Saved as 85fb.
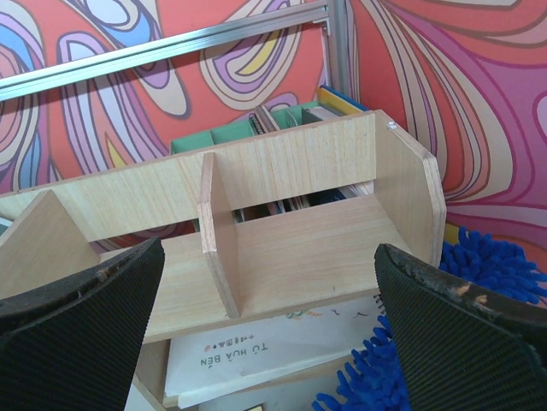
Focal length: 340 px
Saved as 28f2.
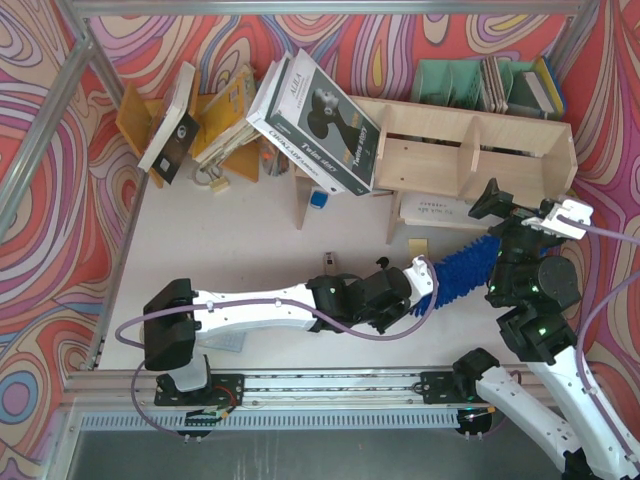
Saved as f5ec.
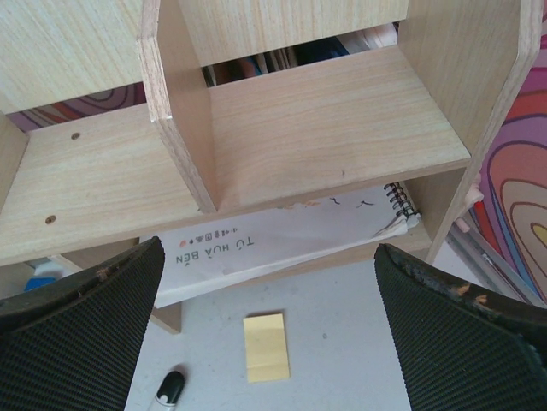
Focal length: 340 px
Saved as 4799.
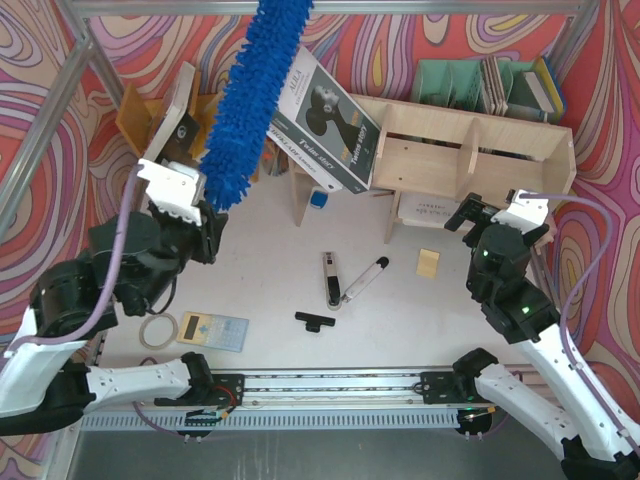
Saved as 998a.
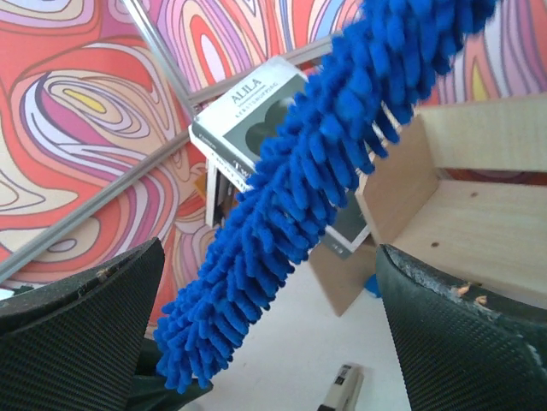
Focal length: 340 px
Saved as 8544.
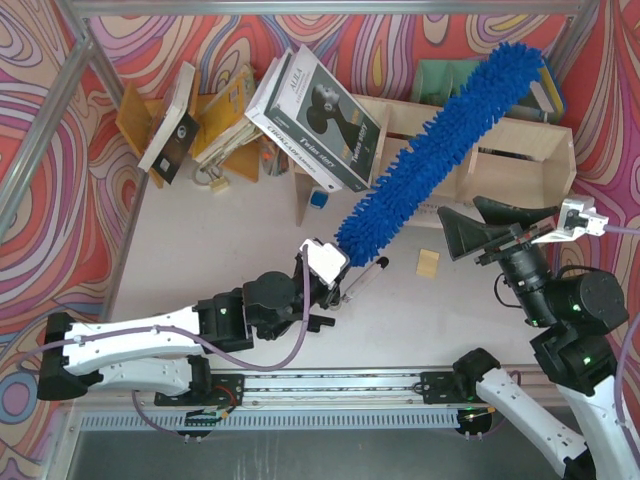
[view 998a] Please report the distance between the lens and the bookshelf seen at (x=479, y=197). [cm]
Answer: 41.2 cm
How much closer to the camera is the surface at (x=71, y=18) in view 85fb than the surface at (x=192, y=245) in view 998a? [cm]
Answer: 52.5 cm
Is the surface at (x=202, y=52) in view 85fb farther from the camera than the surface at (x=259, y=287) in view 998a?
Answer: yes
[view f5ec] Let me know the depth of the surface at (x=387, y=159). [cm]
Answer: 24.1 cm
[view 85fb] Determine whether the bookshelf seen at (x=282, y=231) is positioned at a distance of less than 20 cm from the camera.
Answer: no
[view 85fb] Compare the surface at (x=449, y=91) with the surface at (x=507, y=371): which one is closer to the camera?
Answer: the surface at (x=507, y=371)
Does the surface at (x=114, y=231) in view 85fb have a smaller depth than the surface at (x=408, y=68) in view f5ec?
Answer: no
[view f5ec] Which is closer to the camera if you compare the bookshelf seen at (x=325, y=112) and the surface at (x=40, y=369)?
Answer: the surface at (x=40, y=369)
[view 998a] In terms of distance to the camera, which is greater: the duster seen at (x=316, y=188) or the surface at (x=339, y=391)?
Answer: the surface at (x=339, y=391)
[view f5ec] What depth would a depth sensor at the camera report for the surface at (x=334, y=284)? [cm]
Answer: 45.6 cm
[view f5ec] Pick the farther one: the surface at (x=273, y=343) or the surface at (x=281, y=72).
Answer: the surface at (x=273, y=343)
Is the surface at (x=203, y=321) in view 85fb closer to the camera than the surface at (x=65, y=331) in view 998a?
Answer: no
